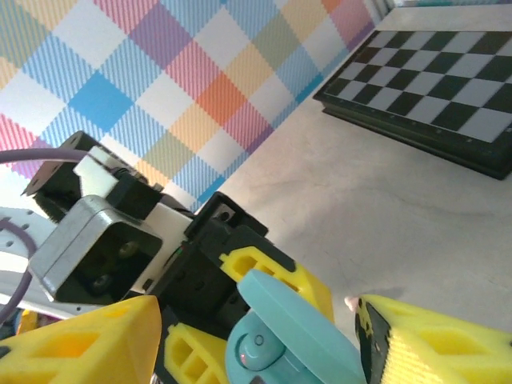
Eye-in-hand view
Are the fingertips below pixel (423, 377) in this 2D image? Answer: No.
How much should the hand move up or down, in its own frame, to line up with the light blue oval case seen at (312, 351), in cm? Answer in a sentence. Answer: Looking through the wrist camera, the vertical separation between the gripper's forward line and the light blue oval case is 1 cm down.
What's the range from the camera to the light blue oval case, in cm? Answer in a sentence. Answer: The range from the camera to the light blue oval case is 9 cm.
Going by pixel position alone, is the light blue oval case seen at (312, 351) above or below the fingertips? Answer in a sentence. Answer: The light blue oval case seen at (312, 351) appears below the fingertips in the camera image.
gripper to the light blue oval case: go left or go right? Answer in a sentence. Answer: To line up with the light blue oval case, the gripper must shift right.
